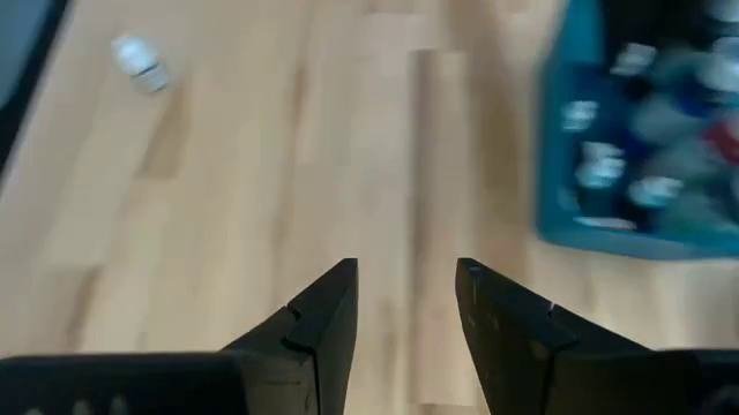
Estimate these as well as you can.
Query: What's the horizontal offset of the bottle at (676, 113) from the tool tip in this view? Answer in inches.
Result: Right 7.1 in
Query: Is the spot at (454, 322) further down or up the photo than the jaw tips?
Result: Down
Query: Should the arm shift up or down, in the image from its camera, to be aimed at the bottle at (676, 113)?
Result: Up
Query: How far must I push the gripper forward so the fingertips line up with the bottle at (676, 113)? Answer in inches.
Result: ~5.9 in
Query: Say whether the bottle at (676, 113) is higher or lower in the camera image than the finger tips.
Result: Higher
